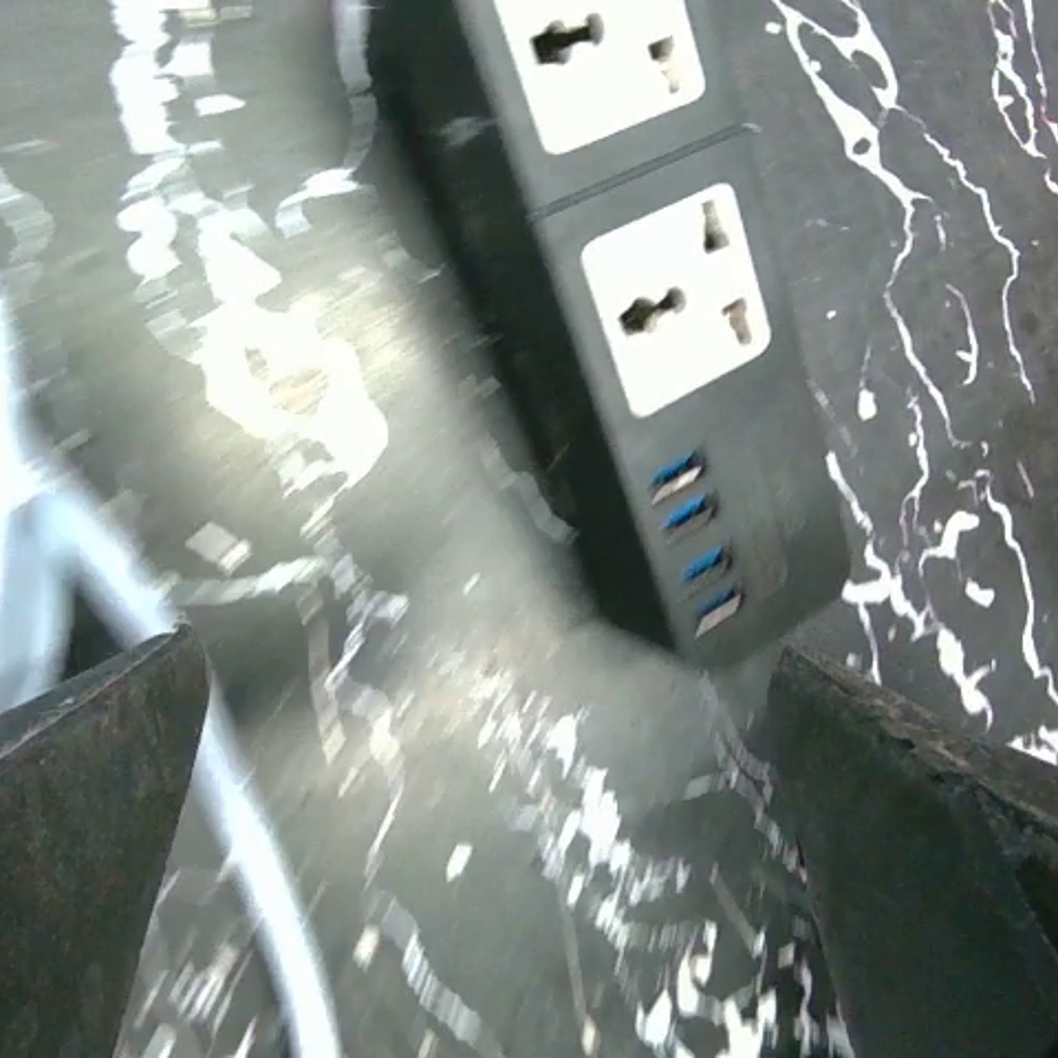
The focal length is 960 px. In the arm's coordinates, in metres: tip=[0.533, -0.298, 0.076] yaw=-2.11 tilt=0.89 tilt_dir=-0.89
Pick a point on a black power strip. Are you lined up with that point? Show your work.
Black power strip: pixel (567, 115)
Where the gripper would land if lowered vertically: (372, 604)
Offset right in the picture ≈ 0.022 m
Offset up in the picture ≈ 0.090 m
Picture right, in the arm's axes = (cos(yaw), sin(yaw)) = (cos(-2.11), sin(-2.11)) = (-0.513, -0.858)
Picture up, in the arm's axes = (-sin(yaw), cos(yaw)) = (0.858, -0.513)
Move = offset right * picture right + offset up * picture up = 0.022 * (-0.513, -0.858) + 0.090 * (0.858, -0.513) = (0.066, -0.065) m
New position = tip + move = (0.533, -0.298) + (0.066, -0.065) = (0.599, -0.363) m
Length of the move = sqrt(0.066^2 + (-0.065)^2) = 0.093 m
Lined up (within 0.02 m)? 0.093 >= 0.02, so no
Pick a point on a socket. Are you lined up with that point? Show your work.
Socket: pixel (605, 56)
Where the gripper would land if lowered vertically: (372, 604)
Offset right in the picture ≈ 0.028 m
Offset up in the picture ≈ 0.101 m
Picture right, in the arm's axes = (cos(yaw), sin(yaw)) = (cos(-2.11), sin(-2.11)) = (-0.513, -0.858)
Picture up, in the arm's axes = (-sin(yaw), cos(yaw)) = (0.858, -0.513)
Move = offset right * picture right + offset up * picture up = 0.028 * (-0.513, -0.858) + 0.101 * (0.858, -0.513) = (0.072, -0.076) m
New position = tip + move = (0.533, -0.298) + (0.072, -0.076) = (0.605, -0.374) m
Length of the move = sqrt(0.072^2 + (-0.076)^2) = 0.105 m
Lined up (within 0.02 m)? 0.105 >= 0.02, so no
